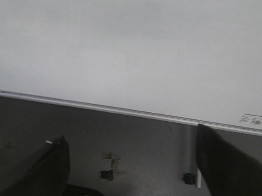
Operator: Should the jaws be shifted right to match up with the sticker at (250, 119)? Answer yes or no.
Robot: Yes.
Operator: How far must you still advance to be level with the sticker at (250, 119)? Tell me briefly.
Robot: Roughly 10.5 inches ahead of the tips.
